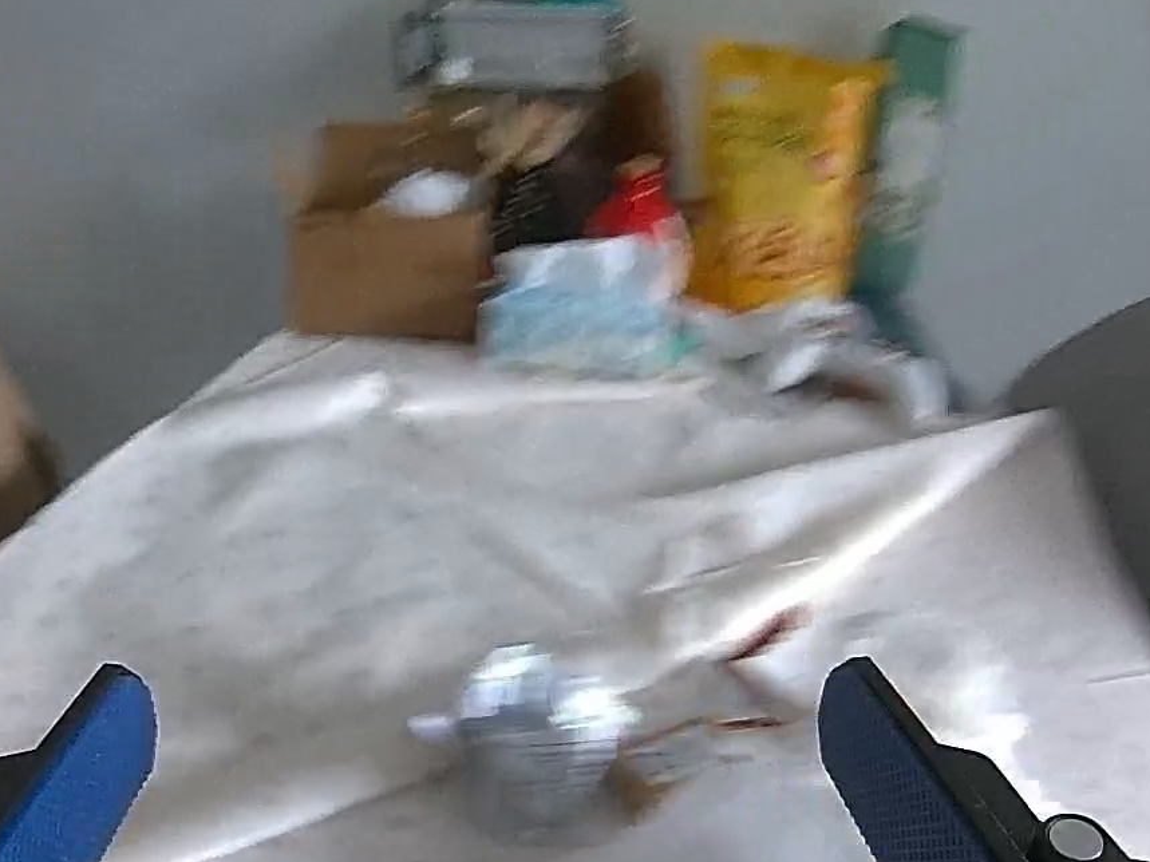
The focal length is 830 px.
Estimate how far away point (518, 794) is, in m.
0.292
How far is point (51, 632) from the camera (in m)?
0.364
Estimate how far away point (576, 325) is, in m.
0.631
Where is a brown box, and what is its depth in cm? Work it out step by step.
Pixel: (366, 272)
Endpoints: (289, 227), (487, 234)
Apparent span = sqrt((487 - 289)**2 + (234 - 227)**2) = 198 px
Physical span ~ 16.8 cm
Depth = focal length * physical span / apparent span = 830 * 16.8 / 198 = 70.4 cm
